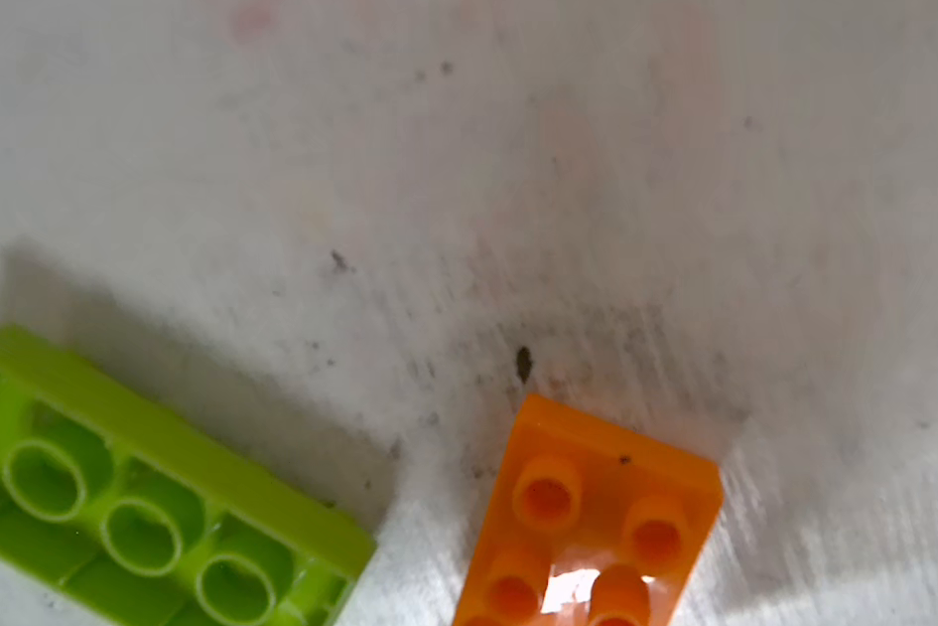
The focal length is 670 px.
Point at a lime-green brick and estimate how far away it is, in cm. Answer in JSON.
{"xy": [75, 479], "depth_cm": 11.0}
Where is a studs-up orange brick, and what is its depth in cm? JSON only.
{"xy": [604, 504], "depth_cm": 9.6}
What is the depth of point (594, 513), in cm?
9.6
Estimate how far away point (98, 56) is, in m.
0.10
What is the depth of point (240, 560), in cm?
10.5
